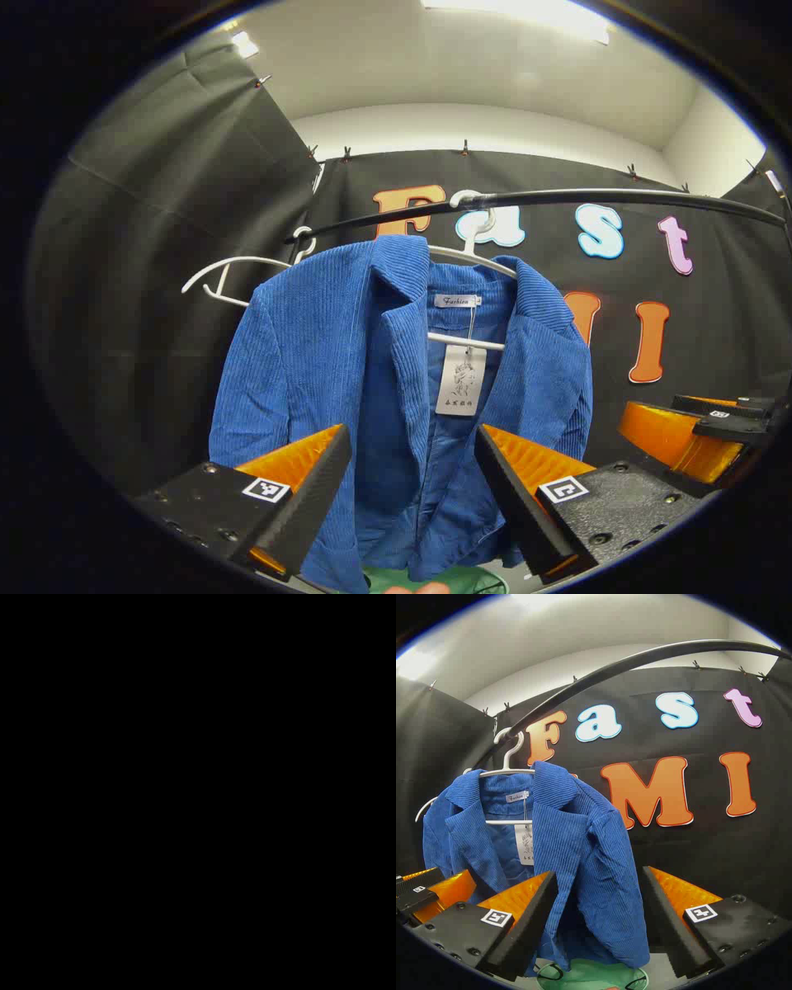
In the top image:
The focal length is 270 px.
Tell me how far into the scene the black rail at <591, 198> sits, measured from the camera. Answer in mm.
Approximately 191mm.

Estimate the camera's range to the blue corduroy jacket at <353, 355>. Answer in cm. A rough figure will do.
Approximately 21cm.

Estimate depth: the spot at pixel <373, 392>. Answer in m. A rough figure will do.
Approximately 0.22m.

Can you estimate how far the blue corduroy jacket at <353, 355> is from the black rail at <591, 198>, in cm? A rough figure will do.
Approximately 28cm.

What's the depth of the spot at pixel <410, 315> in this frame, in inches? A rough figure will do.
Approximately 8in.

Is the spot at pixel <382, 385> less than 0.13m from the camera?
No.

